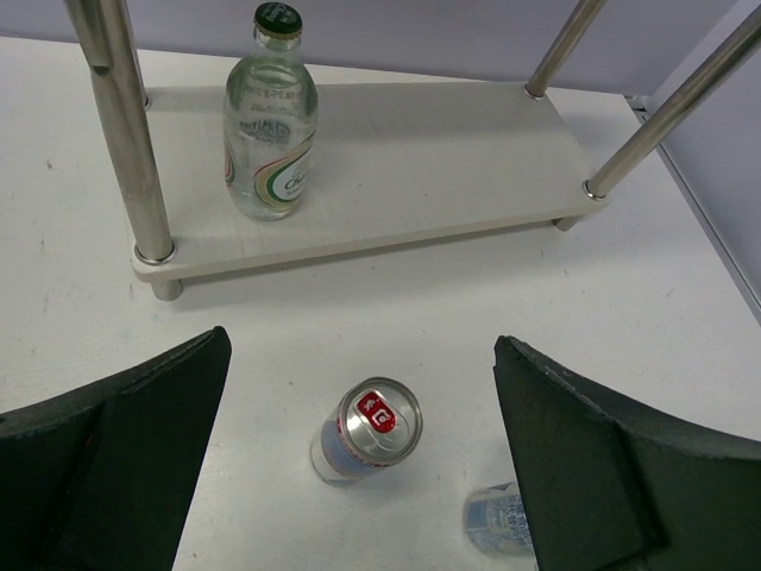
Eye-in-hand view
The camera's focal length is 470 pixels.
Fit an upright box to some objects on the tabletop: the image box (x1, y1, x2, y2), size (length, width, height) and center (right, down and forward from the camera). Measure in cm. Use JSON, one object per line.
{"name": "silver soda can", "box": [310, 377, 423, 485], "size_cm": [5.5, 4.9, 13.3], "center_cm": [-1.9, 11.1, 32.9]}

